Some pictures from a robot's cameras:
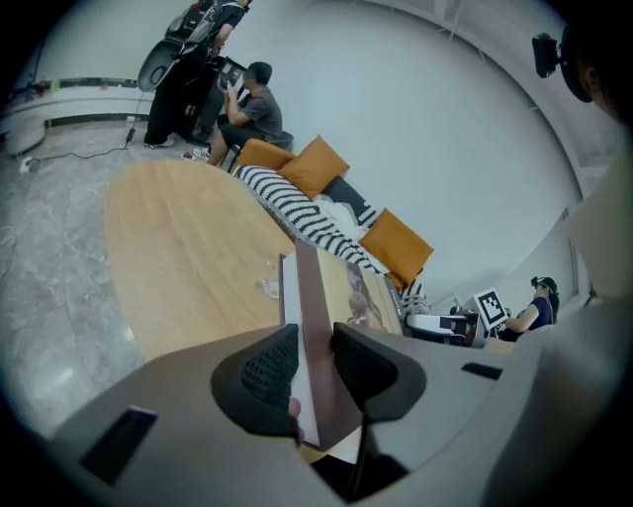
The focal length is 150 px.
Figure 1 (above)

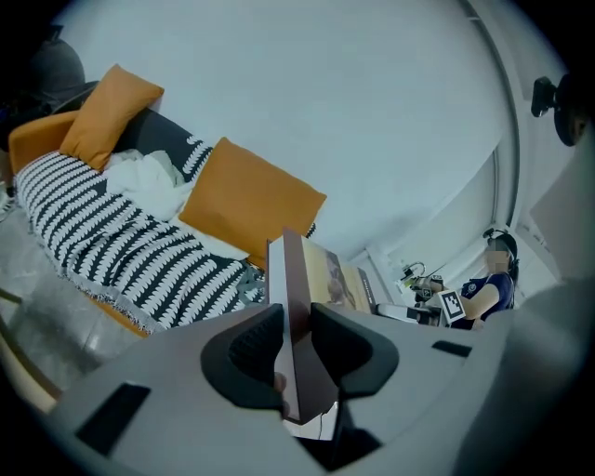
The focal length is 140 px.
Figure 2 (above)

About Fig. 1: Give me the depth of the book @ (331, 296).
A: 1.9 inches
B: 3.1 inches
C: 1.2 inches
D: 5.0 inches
D

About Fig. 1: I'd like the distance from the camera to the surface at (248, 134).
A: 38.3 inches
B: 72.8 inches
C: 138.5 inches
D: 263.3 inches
A

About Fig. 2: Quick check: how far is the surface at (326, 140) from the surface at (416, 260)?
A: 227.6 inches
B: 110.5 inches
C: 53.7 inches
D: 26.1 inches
C

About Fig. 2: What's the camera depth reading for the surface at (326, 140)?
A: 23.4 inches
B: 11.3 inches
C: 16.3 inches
A

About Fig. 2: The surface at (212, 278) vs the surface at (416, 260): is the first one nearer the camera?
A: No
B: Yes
B

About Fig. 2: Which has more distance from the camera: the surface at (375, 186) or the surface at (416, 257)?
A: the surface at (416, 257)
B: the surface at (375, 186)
A

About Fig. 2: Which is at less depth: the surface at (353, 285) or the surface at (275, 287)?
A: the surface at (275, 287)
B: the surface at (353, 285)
A

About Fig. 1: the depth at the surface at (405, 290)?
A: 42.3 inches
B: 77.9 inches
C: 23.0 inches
A

